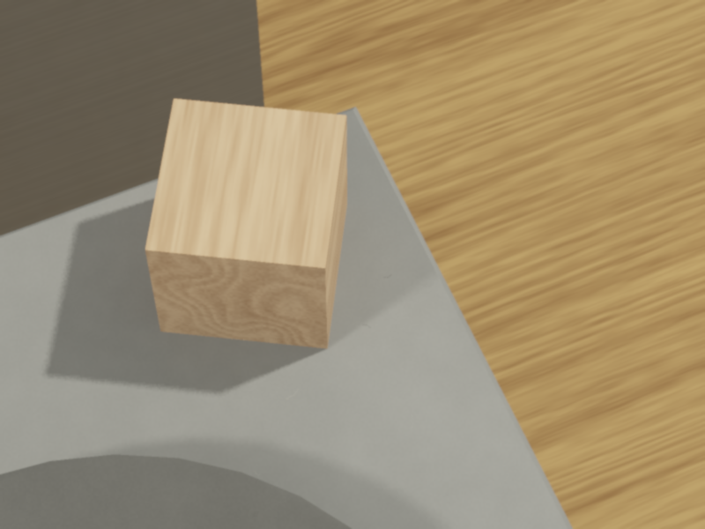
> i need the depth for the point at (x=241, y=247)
About 61.2 centimetres.
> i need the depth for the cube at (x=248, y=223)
About 61.6 centimetres.
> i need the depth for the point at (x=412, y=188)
About 162.6 centimetres.
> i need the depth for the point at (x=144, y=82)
About 87.4 centimetres.
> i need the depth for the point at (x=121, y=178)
About 93.1 centimetres.
